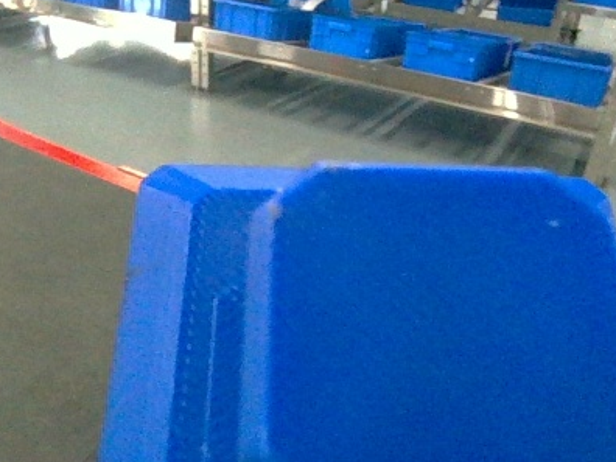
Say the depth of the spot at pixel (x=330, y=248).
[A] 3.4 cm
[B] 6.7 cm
B
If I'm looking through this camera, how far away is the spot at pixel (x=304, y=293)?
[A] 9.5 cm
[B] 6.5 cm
B
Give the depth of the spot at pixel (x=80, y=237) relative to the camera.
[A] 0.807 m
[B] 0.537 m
B
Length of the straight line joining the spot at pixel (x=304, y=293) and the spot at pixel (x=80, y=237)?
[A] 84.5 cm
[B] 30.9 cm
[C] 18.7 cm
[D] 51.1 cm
D
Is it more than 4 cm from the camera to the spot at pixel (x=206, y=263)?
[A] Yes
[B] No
A
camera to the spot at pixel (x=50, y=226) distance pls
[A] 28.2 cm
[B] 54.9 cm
B
